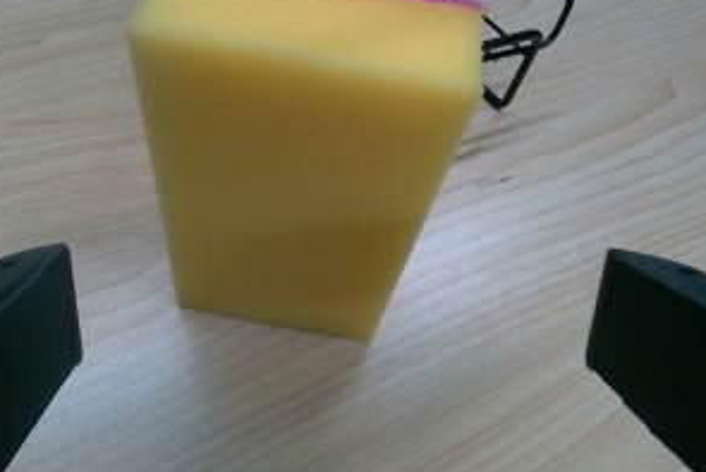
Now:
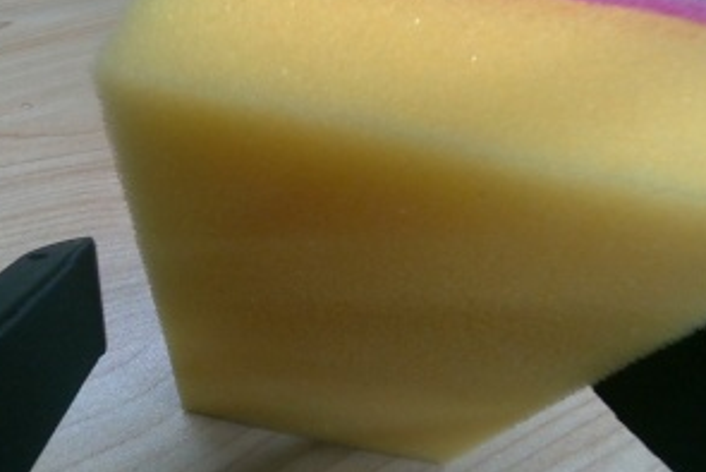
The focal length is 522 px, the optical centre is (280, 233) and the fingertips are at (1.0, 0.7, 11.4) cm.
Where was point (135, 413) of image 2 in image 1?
[142, 310]
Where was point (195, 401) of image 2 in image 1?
[185, 297]
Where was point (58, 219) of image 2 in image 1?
[84, 179]
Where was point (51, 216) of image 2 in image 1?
[79, 178]
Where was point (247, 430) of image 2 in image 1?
[224, 319]
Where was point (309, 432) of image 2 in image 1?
[268, 317]
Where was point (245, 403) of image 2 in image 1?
[220, 291]
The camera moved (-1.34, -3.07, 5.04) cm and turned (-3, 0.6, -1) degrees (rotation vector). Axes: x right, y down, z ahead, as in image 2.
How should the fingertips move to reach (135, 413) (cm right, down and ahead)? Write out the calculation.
Same point in image 1: (142, 310)
Lens distortion: small
Corrected for the turn = (142, 310) rotated by (3, -0.6, 1) degrees = (136, 280)
Disparity in y = 280 − 413 = -133 px
Pixels from centre = 280 − 233 = 47 px
Depth = (focal length × move down − pixels from centre × move ahead) ÷ disparity = (522 × (-3.07) − 47 × 5.04) ÷ (-133) = (-1602.54 − 236.88) ÷ (-133) = -1839.42 ÷ (-133) = 13.8 cm
Right of the camera = (x − centre x) × depth ÷ focal length = (135 − 280) × 13.8 ÷ 522 = -3.8 cm
Down from the camera = (y − centre y) × depth ÷ focal length = (413 − 233) × 13.8 ÷ 522 = 4.8 cm
From the fingertips = (right, down, depth) − fingertips = (-3.8, 4.8, 13.8) − (1.0, 0.7, 11.4) = (-4.8, 4.1, 2.4) cm
Between the fingers? no
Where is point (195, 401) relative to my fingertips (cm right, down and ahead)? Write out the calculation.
Same point in image 1: (185, 297)
Lens distortion: small
Corrected for the turn = (185, 297) rotated by (3, -0.6, 1) degrees = (179, 268)
Disparity in y = 268 − 401 = -133 px
Pixels from centre = 268 − 233 = 35 px
Depth = (focal length × move down − pixels from centre × move ahead) ÷ disparity = (522 × (-3.07) − 35 × 5.04) ÷ (-133) = (-1602.54 − 176.4) ÷ (-133) = -1778.94 ÷ (-133) = 13.4 cm
Right of the camera = (x − centre x) × depth ÷ focal length = (195 − 280) × 13.4 ÷ 522 = -2.2 cm
Down from the camera = (y − centre y) × depth ÷ focal length = (401 − 233) × 13.4 ÷ 522 = 4.3 cm
From the fingertips = (right, down, depth) − fingertips = (-2.2, 4.3, 13.4) − (1.0, 0.7, 11.4) = (-3.2, 3.6, 2.0) cm
Between the fingers? no
